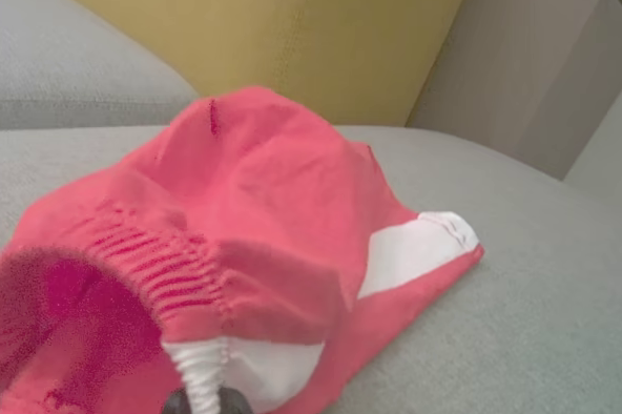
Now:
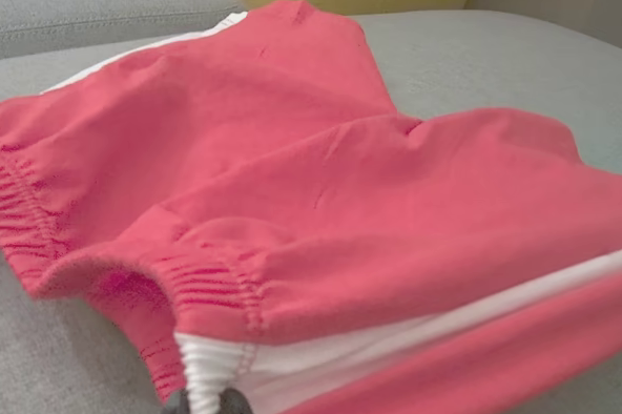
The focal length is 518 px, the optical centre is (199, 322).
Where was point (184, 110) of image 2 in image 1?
hidden
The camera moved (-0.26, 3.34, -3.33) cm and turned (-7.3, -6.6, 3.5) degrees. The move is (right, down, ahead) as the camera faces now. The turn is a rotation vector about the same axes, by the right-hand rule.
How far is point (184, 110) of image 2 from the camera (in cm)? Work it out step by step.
In image 1: hidden, so can't triangulate
Depth ≈ 23.1 cm
